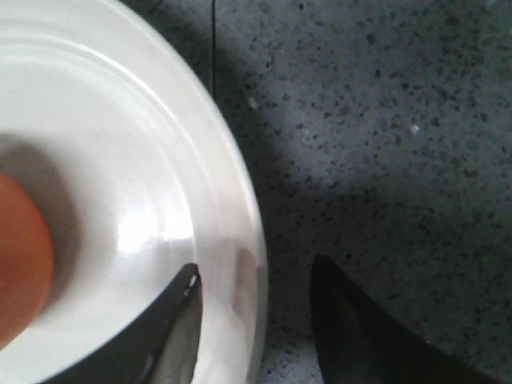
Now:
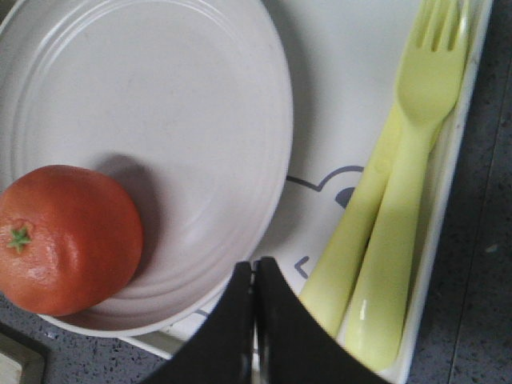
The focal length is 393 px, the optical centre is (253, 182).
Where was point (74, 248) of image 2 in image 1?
out of view
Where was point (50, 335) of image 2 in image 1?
out of view
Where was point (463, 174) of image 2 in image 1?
out of view
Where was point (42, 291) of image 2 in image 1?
out of view
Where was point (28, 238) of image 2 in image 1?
out of view
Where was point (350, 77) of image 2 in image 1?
out of view
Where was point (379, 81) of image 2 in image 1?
out of view
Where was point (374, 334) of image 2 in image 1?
out of view
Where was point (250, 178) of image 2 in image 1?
out of view
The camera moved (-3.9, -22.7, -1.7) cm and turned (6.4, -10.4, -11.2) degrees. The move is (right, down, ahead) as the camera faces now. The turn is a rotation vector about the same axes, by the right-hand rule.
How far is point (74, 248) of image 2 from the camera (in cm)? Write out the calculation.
Match in image 1: out of view, so can't triangulate
Depth by eye: about 16.6 cm
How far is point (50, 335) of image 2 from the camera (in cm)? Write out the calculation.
Match in image 1: out of view, so can't triangulate
Depth by eye: about 23.2 cm
